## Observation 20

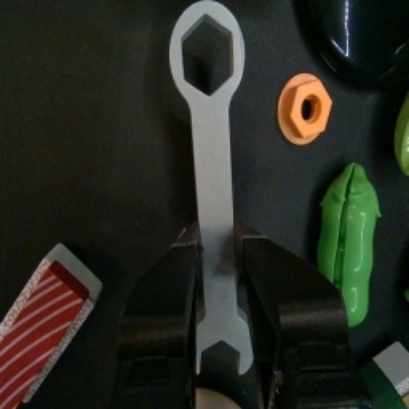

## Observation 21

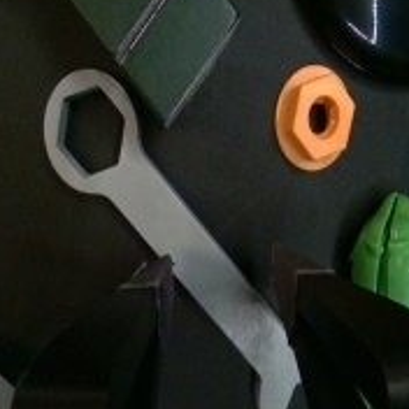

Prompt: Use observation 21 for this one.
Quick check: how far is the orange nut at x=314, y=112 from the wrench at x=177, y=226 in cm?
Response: 7 centimetres

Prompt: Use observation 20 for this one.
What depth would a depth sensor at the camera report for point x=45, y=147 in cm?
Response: 16 centimetres

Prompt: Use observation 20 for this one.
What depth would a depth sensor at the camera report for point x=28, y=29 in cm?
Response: 14 centimetres

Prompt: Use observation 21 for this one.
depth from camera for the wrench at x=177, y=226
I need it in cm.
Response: 16 centimetres

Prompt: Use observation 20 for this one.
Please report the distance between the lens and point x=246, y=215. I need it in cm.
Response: 18 centimetres

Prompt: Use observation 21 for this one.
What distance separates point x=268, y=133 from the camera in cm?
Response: 17 centimetres

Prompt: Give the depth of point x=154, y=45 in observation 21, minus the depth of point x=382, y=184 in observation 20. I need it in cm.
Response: -6 centimetres

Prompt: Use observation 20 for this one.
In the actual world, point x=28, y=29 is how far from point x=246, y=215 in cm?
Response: 16 centimetres

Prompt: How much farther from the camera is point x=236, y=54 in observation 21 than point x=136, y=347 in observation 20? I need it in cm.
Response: 9 centimetres

